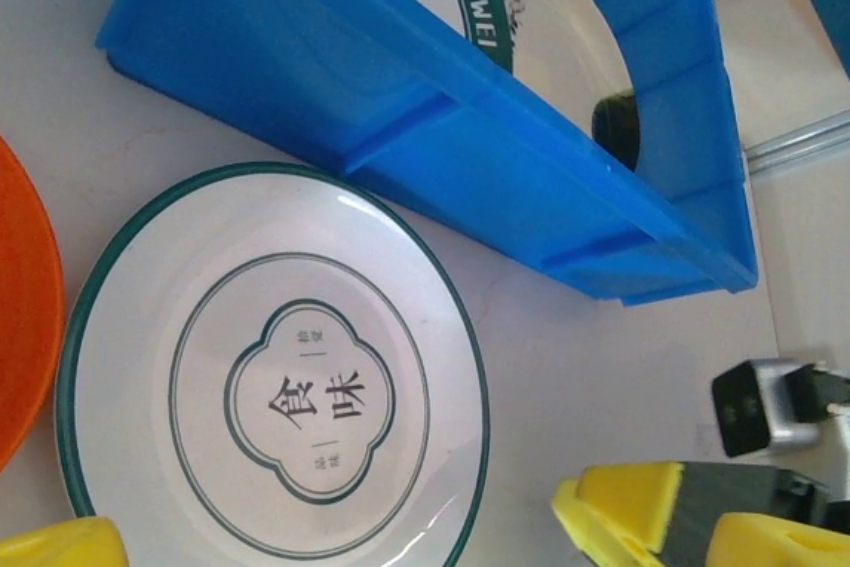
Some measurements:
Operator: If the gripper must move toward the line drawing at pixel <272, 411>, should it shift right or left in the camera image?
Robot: left
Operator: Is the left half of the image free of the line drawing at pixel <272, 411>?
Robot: no
